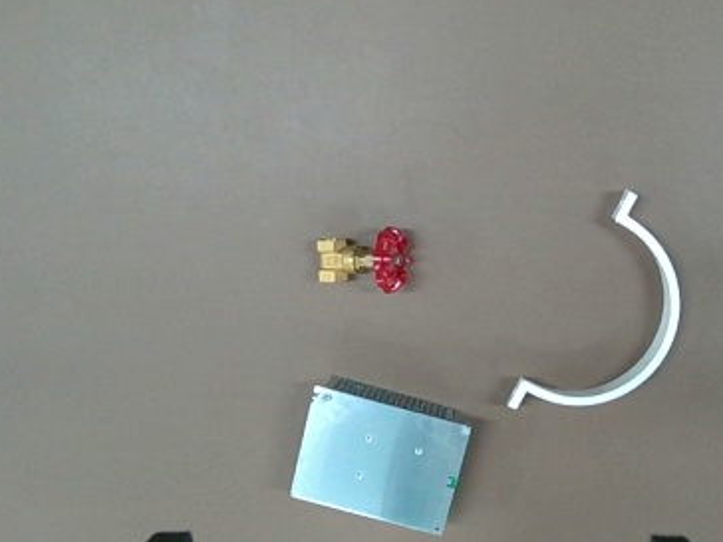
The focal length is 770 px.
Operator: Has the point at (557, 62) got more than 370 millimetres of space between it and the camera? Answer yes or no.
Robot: yes
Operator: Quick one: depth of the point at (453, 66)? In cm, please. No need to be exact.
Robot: roughly 61 centimetres
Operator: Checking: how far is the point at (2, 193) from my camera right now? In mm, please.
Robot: roughly 688 millimetres
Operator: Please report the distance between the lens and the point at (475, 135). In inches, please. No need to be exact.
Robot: roughly 24 inches
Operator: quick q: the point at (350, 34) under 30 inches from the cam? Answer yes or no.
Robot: yes
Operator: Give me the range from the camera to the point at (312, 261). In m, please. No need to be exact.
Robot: roughly 0.65 metres
